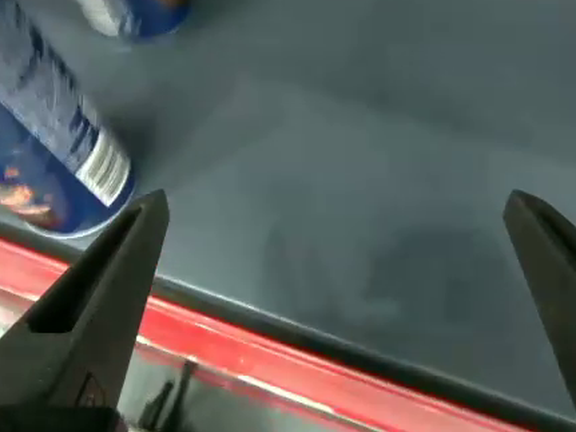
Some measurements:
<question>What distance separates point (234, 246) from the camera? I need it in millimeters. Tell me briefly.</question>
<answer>From the viewpoint of this photo, point (234, 246) is 238 millimeters away.</answer>
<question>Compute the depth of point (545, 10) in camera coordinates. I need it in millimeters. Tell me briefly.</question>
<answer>From where the picture was taken, point (545, 10) is about 303 millimeters away.</answer>
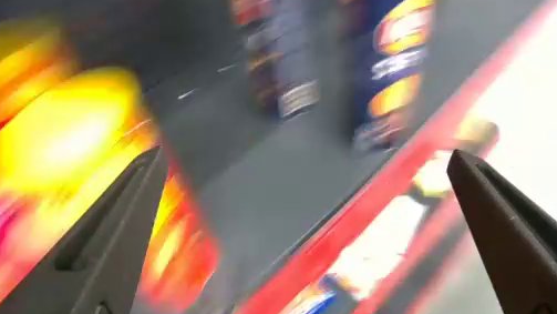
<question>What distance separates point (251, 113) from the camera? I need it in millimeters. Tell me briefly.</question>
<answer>From the viewpoint of this photo, point (251, 113) is 513 millimeters away.</answer>
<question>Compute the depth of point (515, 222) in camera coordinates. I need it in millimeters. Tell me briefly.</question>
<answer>From where the picture was taken, point (515, 222) is about 89 millimeters away.</answer>
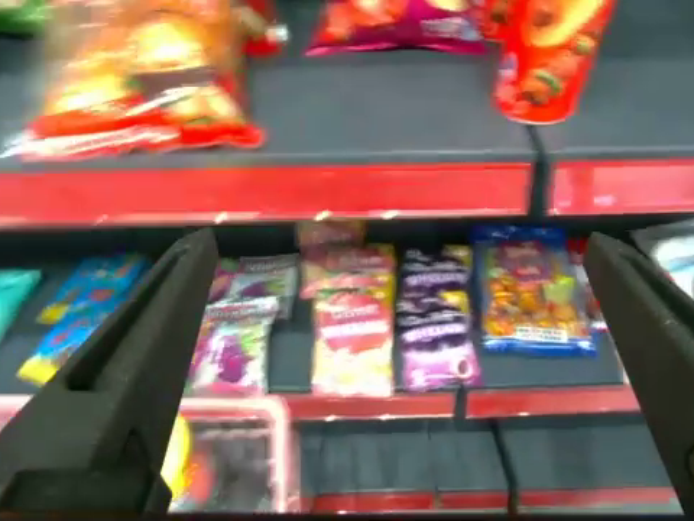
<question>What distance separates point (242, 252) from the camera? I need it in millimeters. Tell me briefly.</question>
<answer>From the viewpoint of this photo, point (242, 252) is 851 millimeters away.</answer>
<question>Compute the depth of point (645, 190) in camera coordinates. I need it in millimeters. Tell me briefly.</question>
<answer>From where the picture was taken, point (645, 190) is about 341 millimeters away.</answer>
